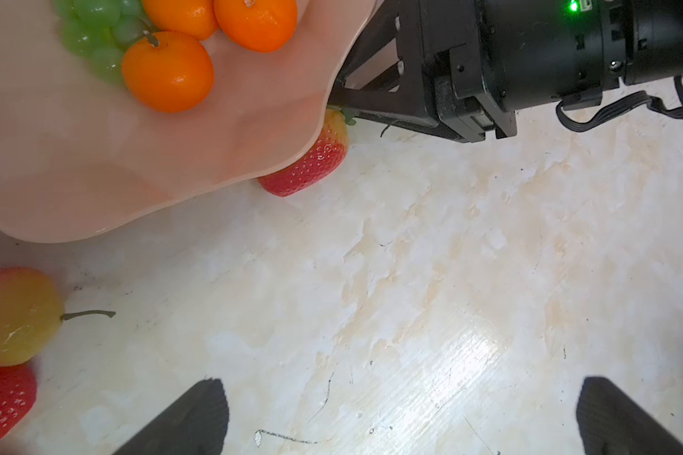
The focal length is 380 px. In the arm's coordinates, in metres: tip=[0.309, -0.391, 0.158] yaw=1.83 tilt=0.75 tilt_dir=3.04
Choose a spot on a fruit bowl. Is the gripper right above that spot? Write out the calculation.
Fruit bowl: at (89, 217)
Spot straight below the gripper: (323, 333)
Error right in the image ~ -0.102 m
Error up in the image ~ 0.052 m
Image right, in the arm's axes = (cos(yaw), sin(yaw)) = (cos(1.83), sin(1.83)) = (-0.256, 0.967)
Image up, in the arm's axes = (-sin(yaw), cos(yaw)) = (-0.967, -0.256)
Move = error right * image right + error up * image up = -0.102 * (-0.256, 0.967) + 0.052 * (-0.967, -0.256) = (-0.024, -0.112) m
Goal = tip + move = (0.309, -0.391) + (-0.024, -0.112) = (0.285, -0.503) m
Distance to move = sqrt((-0.024)**2 + (-0.112)**2) = 0.115 m
Lined up (within 0.02 m)? 0.115 >= 0.02, so no
